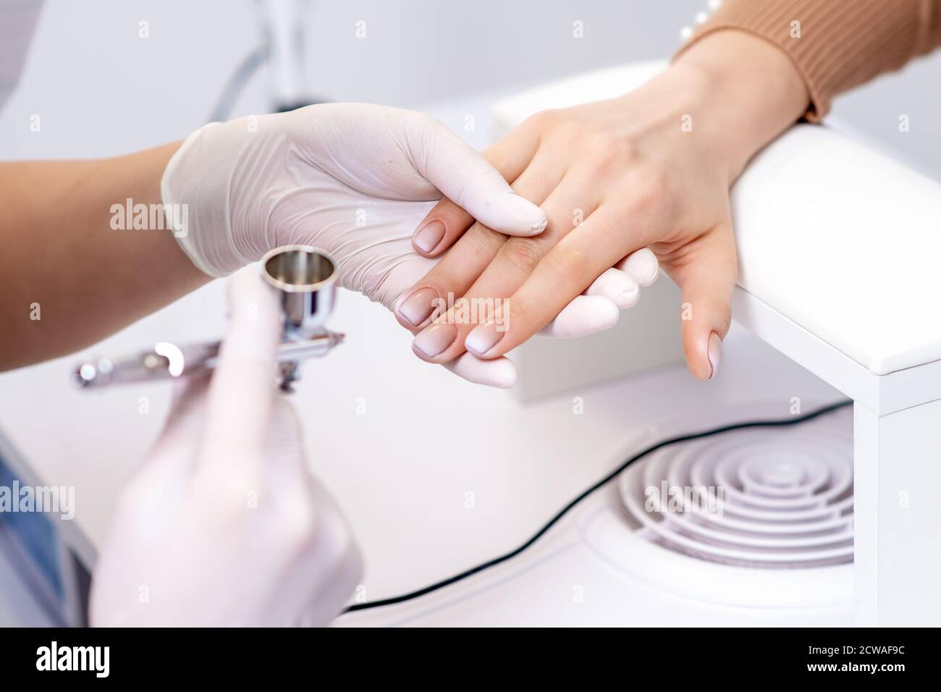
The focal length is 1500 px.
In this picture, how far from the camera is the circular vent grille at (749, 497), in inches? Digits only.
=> 32.1
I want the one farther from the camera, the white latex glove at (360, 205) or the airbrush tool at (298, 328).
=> white latex glove
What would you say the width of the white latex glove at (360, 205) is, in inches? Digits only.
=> 3.4
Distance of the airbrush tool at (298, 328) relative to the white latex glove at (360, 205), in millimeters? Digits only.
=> 186
